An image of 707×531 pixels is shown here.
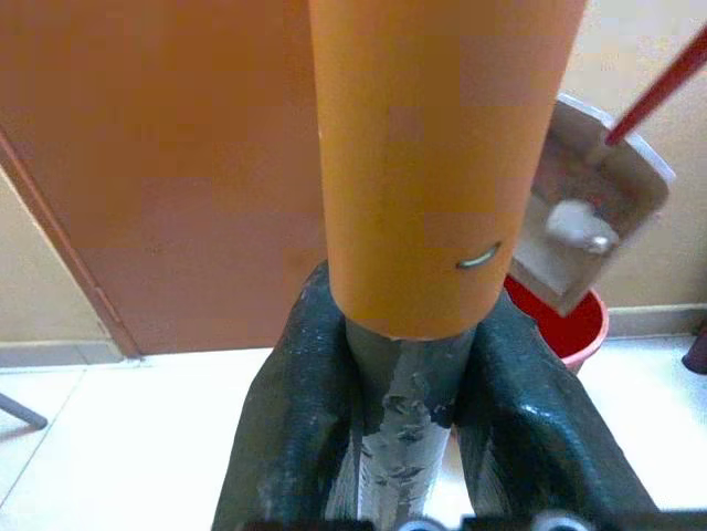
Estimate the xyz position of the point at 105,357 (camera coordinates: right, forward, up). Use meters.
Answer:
(-0.591, 1.041, -0.207)

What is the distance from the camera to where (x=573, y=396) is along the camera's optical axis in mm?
60

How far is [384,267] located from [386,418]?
0.030m

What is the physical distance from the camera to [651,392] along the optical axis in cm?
89.1

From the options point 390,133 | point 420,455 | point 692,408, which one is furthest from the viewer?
point 692,408

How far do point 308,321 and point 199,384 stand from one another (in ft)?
3.233

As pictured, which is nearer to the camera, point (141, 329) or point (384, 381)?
point (384, 381)

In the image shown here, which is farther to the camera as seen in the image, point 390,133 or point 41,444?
point 41,444

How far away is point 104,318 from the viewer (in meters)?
0.959

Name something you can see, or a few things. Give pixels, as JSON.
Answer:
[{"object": "dustpan", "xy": [586, 210]}]

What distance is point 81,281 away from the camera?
897 mm

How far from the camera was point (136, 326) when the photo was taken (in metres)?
0.978

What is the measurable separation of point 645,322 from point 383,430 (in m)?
1.085

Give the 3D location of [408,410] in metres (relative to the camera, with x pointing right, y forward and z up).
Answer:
(0.008, 0.070, -0.022)

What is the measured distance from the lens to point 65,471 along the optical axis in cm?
85.4

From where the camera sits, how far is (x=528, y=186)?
0.193ft

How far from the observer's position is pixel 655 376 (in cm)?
91.8

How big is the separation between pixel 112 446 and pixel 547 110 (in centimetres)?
103.4
